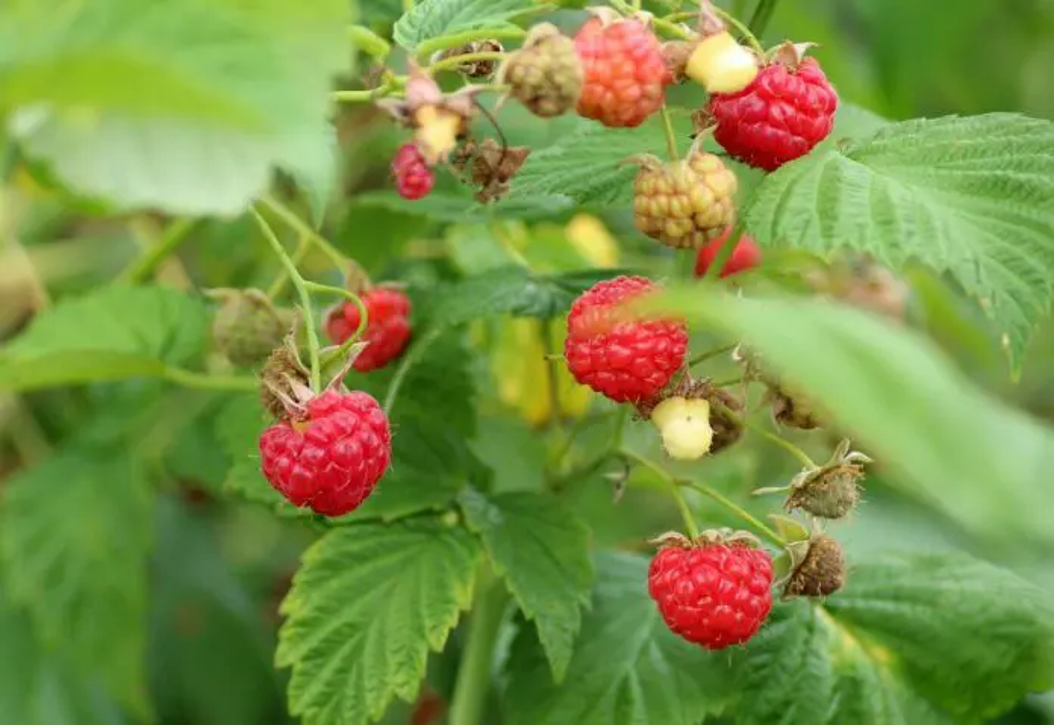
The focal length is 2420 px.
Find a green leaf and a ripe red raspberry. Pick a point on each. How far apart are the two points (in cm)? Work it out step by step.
Green leaf: at (514, 294), depth ≈ 39.4 cm
Ripe red raspberry: at (776, 115), depth ≈ 34.8 cm
Gap in the image plane ≈ 4.5 cm
Depth gap = 39.4 - 34.8 = 4.6 cm
Distance = √(gap in the image plane² + depth gap²) = √(4.5² + 4.6²) = 6.4 cm
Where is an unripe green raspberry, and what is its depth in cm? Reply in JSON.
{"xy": [683, 200], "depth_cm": 34.3}
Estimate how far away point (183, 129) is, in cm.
28.8
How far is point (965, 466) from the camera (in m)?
0.250
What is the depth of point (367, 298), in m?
0.406
